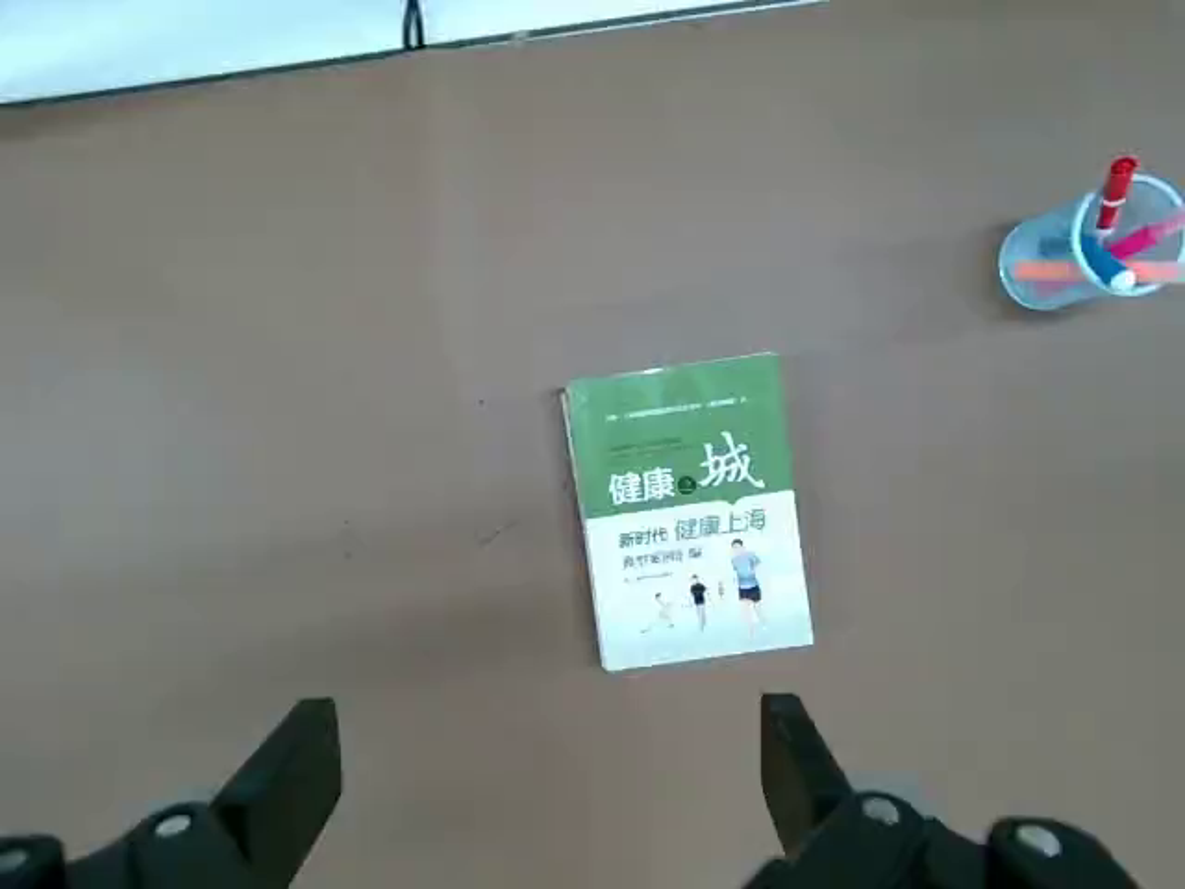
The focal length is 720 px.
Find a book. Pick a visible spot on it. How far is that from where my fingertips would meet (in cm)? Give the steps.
Where the fingertips would meet: pixel (555, 699), depth: about 15.6 cm
Book: pixel (680, 449), depth: about 58.3 cm
Ahead = object depth - fingertip depth = 58.3 - 15.6 = 42.7 cm
Right of the fingertips: about 7.8 cm
Down from the fingertips: about -5.4 cm
Straight-line distance = sqrt(ahead^2 + right^2 + down^2) = sqrt(42.7^2 + 7.8^2 + (-5.4)^2) = 43.7 cm
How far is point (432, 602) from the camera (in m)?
0.62
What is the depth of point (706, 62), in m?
0.62
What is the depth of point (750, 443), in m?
0.58
